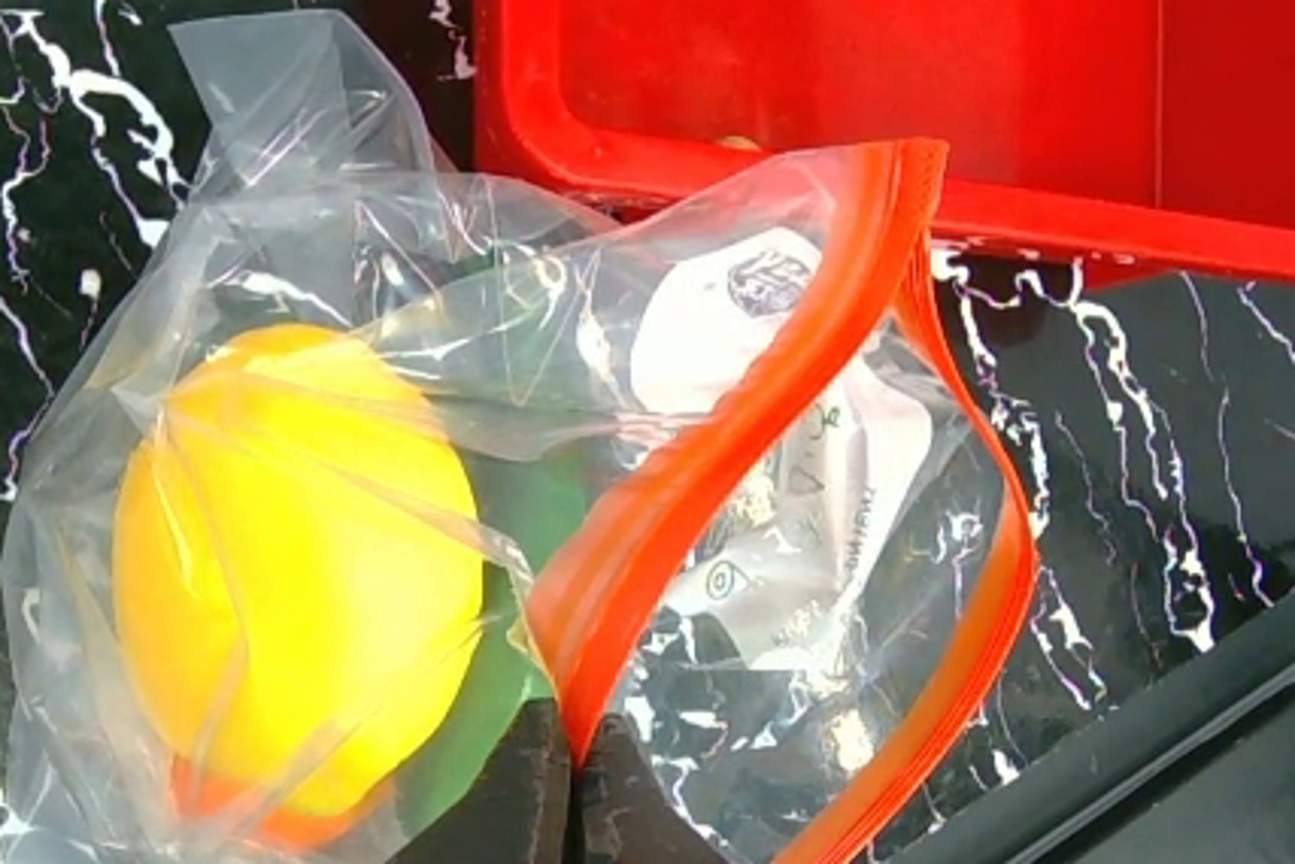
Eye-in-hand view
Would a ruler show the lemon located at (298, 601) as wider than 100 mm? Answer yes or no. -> No.
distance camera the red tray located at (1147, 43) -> 0.421 m.
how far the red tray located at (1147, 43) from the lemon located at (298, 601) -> 0.384 m.
